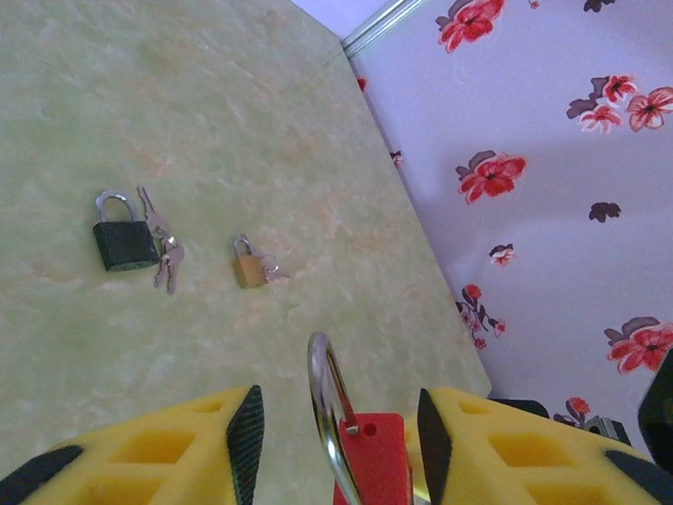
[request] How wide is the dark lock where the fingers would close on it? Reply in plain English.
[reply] A grasp on the dark lock requires a jaw opening of about 1.2 inches.
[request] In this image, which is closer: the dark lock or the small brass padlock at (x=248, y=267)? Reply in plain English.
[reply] Between the dark lock and the small brass padlock at (x=248, y=267), the lens is nearest to the dark lock.
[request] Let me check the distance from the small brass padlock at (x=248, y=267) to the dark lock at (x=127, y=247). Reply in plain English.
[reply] The Euclidean distance from the small brass padlock at (x=248, y=267) to the dark lock at (x=127, y=247) measures 3.9 inches.
